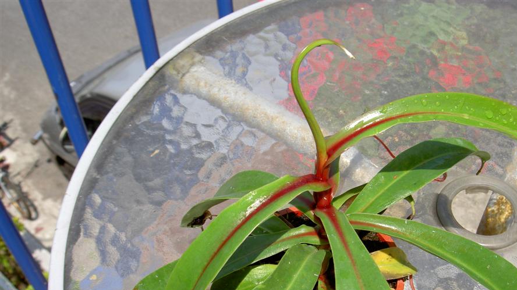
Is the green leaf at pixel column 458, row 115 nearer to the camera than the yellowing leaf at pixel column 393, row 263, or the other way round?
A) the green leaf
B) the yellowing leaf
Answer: A) the green leaf
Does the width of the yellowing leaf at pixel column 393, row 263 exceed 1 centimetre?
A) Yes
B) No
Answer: A) Yes
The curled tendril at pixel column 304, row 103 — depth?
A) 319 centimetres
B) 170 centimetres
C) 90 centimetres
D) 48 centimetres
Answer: D) 48 centimetres
